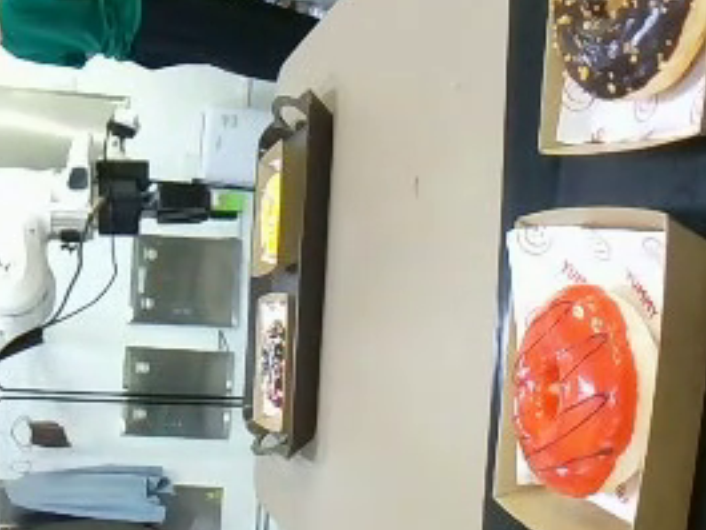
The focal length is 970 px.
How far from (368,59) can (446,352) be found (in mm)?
343

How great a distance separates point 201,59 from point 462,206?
272.5cm

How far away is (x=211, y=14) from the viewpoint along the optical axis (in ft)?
10.23

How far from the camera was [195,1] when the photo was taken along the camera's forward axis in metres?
3.10

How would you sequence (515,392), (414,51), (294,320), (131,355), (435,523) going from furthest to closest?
(131,355), (294,320), (414,51), (435,523), (515,392)

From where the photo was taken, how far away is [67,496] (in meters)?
4.22

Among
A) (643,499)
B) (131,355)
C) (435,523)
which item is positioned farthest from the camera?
(131,355)

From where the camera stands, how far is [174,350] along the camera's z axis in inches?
175.16

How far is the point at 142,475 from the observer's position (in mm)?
4322

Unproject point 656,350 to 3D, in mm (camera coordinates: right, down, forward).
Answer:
(113, 31, 347)

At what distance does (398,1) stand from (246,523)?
3956mm

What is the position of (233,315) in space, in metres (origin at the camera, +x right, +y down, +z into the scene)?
(-0.563, 0.235, 4.517)

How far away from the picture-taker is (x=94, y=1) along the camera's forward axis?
2.94m

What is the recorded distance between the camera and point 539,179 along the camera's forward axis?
0.50 metres

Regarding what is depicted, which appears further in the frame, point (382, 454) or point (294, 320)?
point (294, 320)

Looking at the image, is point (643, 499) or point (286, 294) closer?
point (643, 499)

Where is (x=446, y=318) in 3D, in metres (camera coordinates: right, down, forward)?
(0.063, 0.035, 0.648)

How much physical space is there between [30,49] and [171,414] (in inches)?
79.30

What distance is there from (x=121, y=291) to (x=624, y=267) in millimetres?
4223

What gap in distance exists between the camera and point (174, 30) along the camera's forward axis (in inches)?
121.91

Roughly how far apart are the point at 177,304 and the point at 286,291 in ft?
11.56

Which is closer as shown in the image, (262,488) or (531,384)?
(531,384)

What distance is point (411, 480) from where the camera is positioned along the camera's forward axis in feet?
2.27
